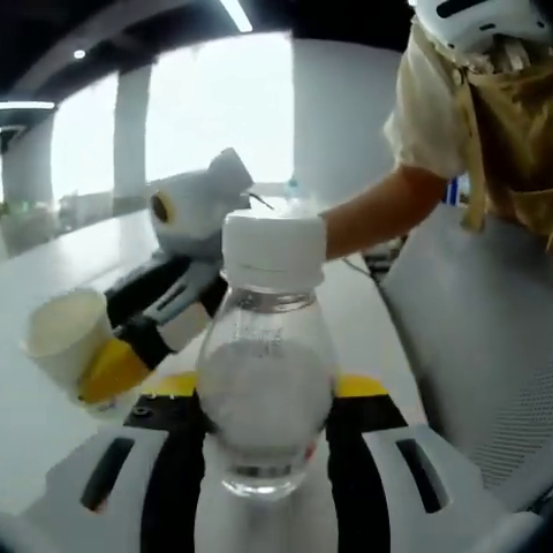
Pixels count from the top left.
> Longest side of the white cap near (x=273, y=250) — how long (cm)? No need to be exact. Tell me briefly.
3 centimeters or so.
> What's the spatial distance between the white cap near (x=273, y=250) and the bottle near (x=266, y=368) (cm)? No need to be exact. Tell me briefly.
Close to 4 centimeters.
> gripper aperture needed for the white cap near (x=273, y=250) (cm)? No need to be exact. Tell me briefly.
Roughly 2 centimeters.
